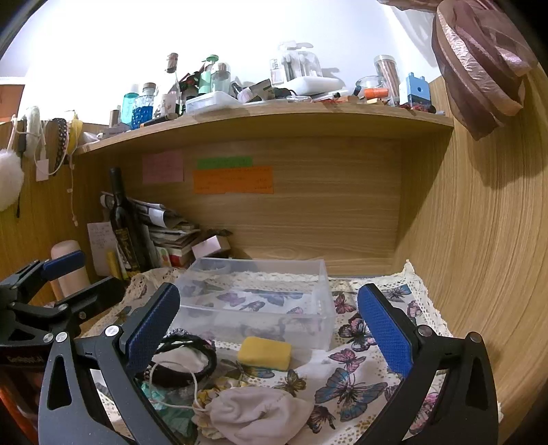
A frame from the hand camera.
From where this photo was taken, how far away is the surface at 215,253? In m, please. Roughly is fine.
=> 0.49 m, roughly.
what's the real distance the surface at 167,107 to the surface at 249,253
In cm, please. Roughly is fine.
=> My estimate is 39 cm.
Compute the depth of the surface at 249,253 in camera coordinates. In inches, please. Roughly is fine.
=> The camera is 21 in from the surface at 249,253.
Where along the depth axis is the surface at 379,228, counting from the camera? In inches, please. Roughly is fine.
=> About 18 in.
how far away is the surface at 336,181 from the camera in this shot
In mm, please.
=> It's 460 mm away.
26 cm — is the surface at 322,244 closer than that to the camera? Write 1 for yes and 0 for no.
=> 0
